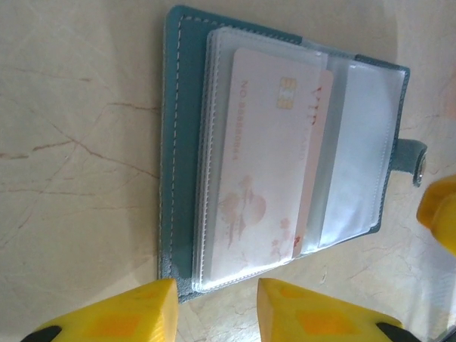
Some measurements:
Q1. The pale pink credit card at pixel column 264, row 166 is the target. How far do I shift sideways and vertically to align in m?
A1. right 0.02 and up 0.03

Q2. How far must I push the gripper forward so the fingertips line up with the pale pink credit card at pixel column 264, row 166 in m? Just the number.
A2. 0.04

